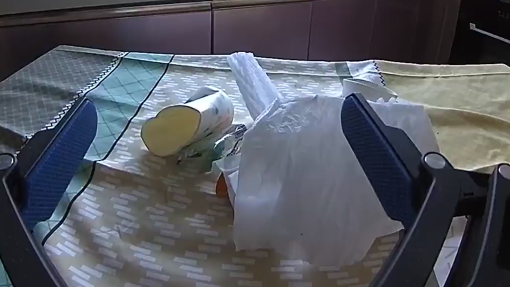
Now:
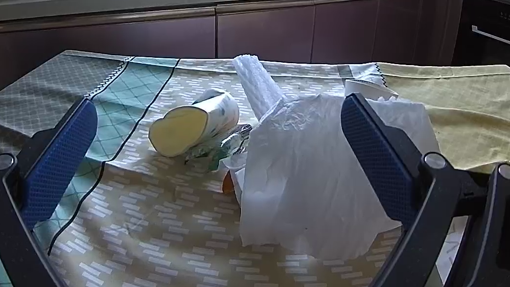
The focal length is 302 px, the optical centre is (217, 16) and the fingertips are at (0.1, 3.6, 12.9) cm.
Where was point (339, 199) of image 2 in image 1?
[335, 204]
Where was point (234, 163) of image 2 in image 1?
[228, 165]
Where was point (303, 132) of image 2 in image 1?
[299, 134]
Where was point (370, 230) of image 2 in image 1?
[366, 236]
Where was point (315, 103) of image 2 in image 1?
[312, 104]
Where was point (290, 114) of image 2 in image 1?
[286, 116]
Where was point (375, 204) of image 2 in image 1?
[373, 207]
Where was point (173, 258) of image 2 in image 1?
[164, 262]
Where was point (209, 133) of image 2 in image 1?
[202, 133]
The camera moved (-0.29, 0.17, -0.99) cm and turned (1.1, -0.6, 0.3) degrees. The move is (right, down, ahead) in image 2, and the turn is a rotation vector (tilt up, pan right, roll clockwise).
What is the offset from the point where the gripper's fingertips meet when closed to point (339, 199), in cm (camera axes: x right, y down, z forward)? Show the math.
Match in image 1: (335, 204)
Lens distortion: too large to triangulate
Estimated depth: about 16.6 cm
Right of the camera: about 8.4 cm
Down from the camera: about 12.5 cm
From the fingertips = (right, down, depth) - fingertips = (8.4, 12.5, 16.6) - (0.1, 3.6, 12.9) = (8.3, 8.9, 3.7) cm
Between the fingers? no
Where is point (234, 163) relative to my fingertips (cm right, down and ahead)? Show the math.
Match in image 1: (228, 165)
Lens distortion: too large to triangulate
Estimated depth: about 22.8 cm
Right of the camera: about 1.4 cm
Down from the camera: about 12.1 cm
From the fingertips = (right, down, depth) - fingertips = (1.4, 12.1, 22.8) - (0.1, 3.6, 12.9) = (1.3, 8.5, 9.9) cm
Between the fingers? no
